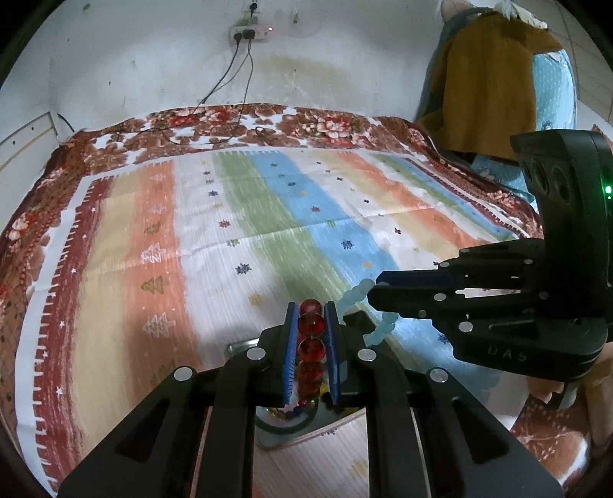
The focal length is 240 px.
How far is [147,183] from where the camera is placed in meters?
0.453

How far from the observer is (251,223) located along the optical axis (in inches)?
16.29

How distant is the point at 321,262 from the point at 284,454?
0.916 feet

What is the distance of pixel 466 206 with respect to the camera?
28.45 inches

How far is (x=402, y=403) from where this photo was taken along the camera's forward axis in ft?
0.173

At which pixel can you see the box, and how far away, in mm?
(276, 429), 176 mm

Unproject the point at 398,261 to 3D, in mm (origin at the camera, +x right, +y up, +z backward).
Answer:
(161, -15, -409)

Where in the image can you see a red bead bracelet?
(311, 337)

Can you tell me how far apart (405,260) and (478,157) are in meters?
1.051

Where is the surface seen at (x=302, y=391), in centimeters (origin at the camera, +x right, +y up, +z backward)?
(-0.4, -7.8, -11.6)

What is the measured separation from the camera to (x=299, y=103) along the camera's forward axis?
1.015 meters

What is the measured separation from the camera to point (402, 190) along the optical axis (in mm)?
668

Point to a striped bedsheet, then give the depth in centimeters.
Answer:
[268, 215], 44.2 centimeters

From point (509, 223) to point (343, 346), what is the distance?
0.994 meters

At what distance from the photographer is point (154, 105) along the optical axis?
0.715 metres

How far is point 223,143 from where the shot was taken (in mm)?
706

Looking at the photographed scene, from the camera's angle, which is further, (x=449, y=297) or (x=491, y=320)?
(x=449, y=297)

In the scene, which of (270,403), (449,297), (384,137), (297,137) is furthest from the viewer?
(384,137)

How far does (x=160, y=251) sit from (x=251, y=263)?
152 mm

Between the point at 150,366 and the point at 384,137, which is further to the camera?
the point at 384,137
